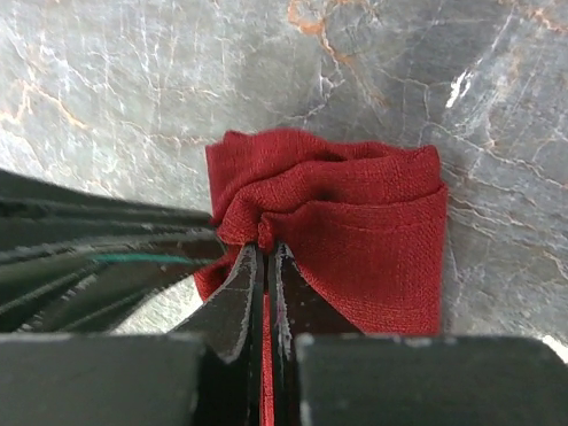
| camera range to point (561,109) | 11 centimeters. |
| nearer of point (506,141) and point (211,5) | Point (506,141). |
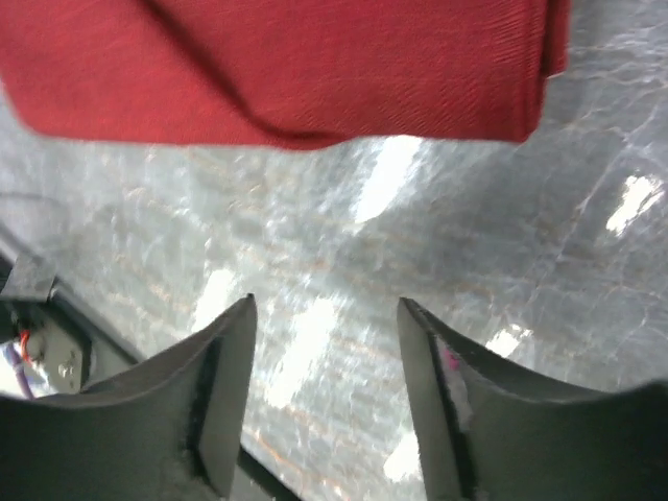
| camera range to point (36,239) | 31 centimeters. |
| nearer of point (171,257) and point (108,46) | Point (108,46). |
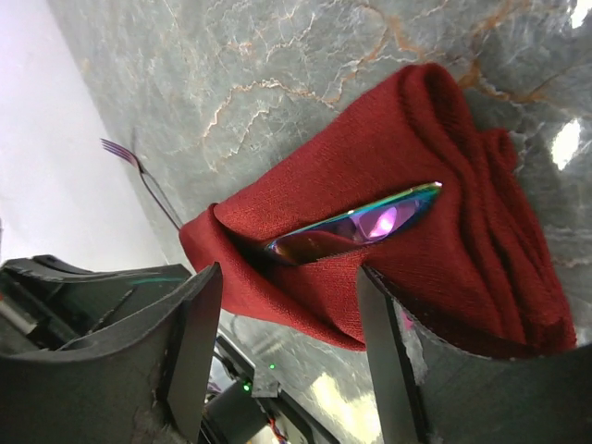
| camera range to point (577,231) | 9 centimeters. |
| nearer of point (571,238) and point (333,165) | Point (571,238). |
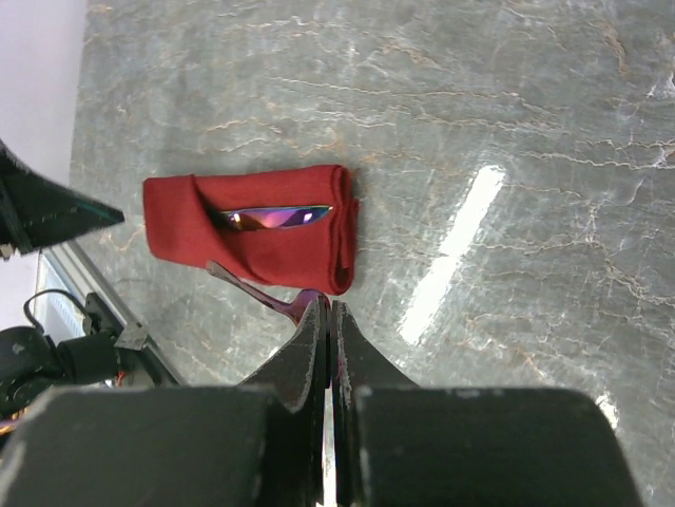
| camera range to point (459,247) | 25 centimeters. |
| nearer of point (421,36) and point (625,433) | Point (625,433). |
